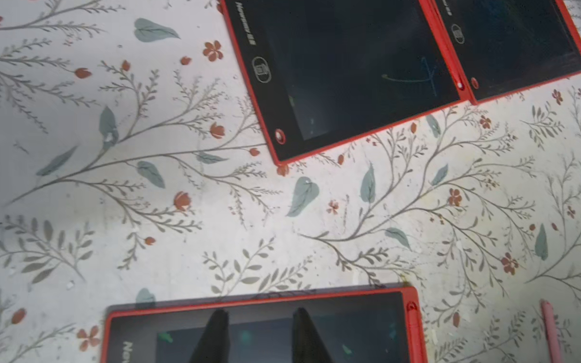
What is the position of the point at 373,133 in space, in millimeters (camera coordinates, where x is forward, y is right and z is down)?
(278, 69, -40)

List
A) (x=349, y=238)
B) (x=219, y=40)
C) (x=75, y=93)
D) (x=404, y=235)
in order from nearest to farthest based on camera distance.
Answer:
1. (x=75, y=93)
2. (x=219, y=40)
3. (x=349, y=238)
4. (x=404, y=235)

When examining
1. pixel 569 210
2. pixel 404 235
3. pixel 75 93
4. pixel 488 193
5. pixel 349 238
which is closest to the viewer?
pixel 75 93

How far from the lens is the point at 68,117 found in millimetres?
187

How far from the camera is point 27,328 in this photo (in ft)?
0.558

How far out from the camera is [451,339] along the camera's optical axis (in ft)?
0.929

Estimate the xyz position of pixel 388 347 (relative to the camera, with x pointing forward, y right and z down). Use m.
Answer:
(0.256, 0.069, 0.110)

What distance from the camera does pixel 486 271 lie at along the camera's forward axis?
30.8cm

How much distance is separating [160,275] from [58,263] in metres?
0.057

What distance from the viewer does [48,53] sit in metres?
0.185

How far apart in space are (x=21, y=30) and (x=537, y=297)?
0.456m

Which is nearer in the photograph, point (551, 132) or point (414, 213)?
point (414, 213)

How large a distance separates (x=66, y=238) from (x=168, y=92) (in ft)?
0.347

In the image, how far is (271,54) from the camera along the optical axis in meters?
0.245

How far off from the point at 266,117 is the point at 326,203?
0.252ft

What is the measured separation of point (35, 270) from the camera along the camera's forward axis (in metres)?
0.174

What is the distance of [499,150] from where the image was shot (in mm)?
339

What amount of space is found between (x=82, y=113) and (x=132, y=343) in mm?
133

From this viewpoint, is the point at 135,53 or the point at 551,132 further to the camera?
the point at 551,132

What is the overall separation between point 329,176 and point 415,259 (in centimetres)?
9.5

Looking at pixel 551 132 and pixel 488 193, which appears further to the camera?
pixel 551 132

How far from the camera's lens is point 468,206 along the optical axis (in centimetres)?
31.2

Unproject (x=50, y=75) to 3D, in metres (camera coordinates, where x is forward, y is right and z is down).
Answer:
(0.184, -0.153, -0.063)
